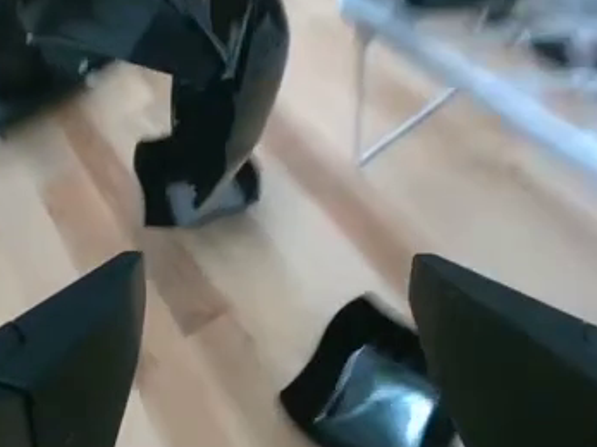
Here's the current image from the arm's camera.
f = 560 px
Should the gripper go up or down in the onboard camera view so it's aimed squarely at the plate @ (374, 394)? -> down
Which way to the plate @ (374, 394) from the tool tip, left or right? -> right
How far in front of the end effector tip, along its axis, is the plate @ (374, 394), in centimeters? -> about 16cm
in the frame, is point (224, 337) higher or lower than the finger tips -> lower
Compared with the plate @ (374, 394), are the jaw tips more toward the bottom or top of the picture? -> top
